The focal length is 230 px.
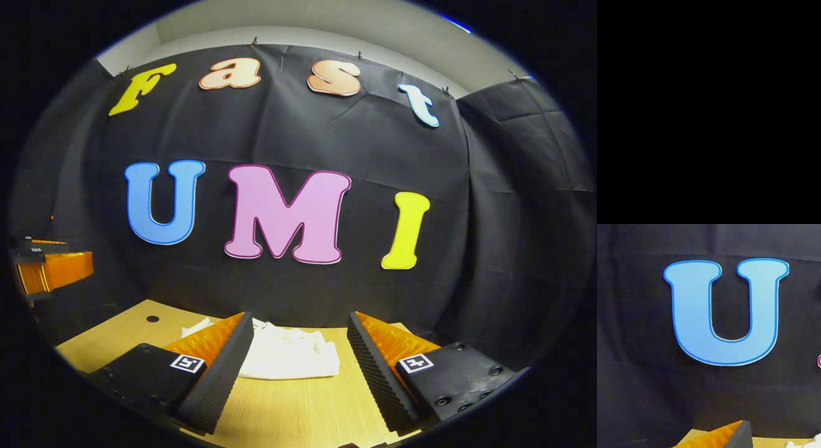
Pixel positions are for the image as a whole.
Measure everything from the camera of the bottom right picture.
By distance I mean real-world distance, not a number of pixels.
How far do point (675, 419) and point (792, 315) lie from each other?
58.1cm

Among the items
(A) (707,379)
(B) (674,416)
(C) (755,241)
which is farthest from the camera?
(B) (674,416)

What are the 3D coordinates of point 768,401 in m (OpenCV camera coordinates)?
(0.160, 0.220, 0.614)

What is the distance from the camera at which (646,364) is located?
71.9 centimetres

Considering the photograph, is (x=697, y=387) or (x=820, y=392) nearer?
(x=820, y=392)

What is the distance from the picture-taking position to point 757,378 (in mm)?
599

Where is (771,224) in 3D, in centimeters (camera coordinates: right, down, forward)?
(13.6, -32.7, 49.6)

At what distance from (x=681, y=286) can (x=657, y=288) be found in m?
0.08

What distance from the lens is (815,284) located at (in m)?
0.48

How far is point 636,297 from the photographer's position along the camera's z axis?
25.65 inches

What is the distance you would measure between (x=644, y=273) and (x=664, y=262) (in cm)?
7.7

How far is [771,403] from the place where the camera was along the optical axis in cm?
61.2

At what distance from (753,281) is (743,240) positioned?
0.13m

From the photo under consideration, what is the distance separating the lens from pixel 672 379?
0.70m

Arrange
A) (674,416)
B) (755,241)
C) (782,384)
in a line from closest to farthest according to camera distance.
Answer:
(755,241)
(782,384)
(674,416)

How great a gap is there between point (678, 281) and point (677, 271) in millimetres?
32

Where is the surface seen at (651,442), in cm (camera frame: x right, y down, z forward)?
(-27.5, 46.0, 78.7)

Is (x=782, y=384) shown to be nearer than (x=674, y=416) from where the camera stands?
Yes

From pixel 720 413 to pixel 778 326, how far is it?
1.240 ft

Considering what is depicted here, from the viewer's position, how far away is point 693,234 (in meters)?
0.56

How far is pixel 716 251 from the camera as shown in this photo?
54.7cm

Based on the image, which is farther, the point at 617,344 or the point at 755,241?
the point at 617,344

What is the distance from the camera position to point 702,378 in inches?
25.94
